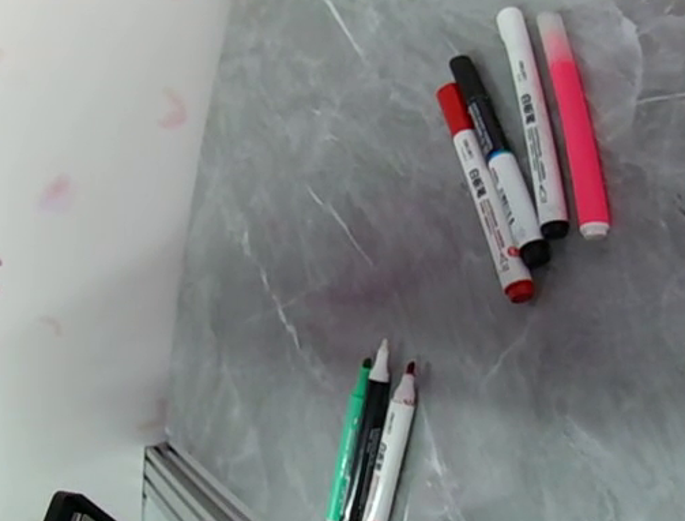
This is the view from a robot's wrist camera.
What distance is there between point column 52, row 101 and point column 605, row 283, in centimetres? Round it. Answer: 66 centimetres
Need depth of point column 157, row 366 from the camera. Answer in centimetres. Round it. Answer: 74 centimetres
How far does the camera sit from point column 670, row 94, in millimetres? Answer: 236 millimetres
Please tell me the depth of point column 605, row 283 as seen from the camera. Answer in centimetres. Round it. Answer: 26 centimetres
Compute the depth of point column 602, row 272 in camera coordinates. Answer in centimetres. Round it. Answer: 26 centimetres
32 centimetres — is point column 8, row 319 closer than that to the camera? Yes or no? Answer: no
